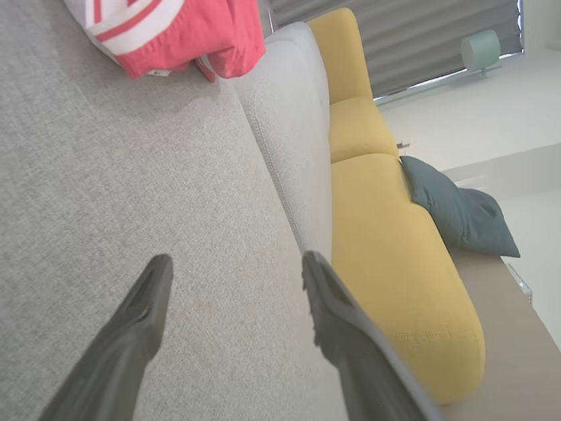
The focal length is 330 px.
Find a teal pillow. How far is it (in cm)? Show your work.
Location: (455, 210)
Edge pixels: (408, 190), (516, 245)
Apparent size = sqrt((516 - 408)^2 + (245 - 190)^2) = 121 px
Physical size ≈ 43.6 cm
Depth = focal length * physical size / apparent size = 330 * 43.6 / 121 = 118.9 cm
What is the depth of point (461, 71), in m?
3.069
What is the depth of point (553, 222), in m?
1.539
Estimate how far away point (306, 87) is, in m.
1.135
